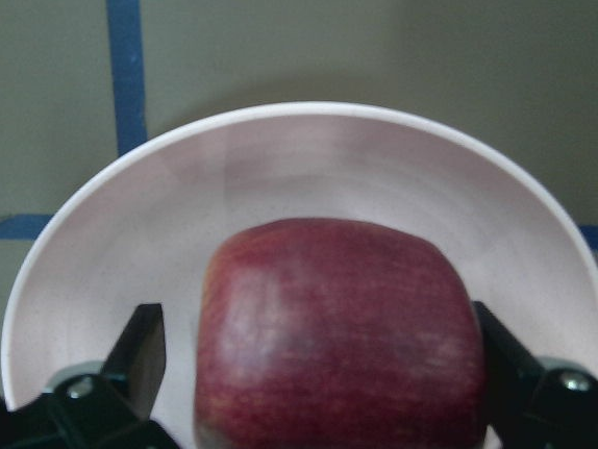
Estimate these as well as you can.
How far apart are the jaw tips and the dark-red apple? roughly 6.2 cm
